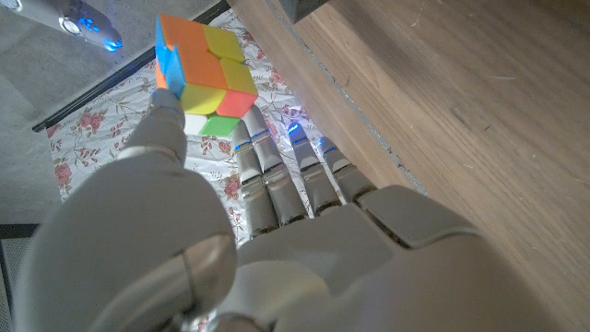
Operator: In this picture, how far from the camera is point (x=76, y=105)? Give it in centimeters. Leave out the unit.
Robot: 75.9
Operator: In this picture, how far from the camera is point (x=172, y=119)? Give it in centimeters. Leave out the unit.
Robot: 9.2
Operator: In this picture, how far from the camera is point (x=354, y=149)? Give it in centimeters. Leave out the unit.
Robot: 43.8
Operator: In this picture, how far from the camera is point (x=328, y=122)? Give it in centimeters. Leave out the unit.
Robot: 48.6
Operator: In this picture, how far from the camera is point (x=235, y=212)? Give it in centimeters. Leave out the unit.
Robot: 57.1
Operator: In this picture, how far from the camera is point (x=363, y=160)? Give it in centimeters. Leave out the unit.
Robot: 41.9
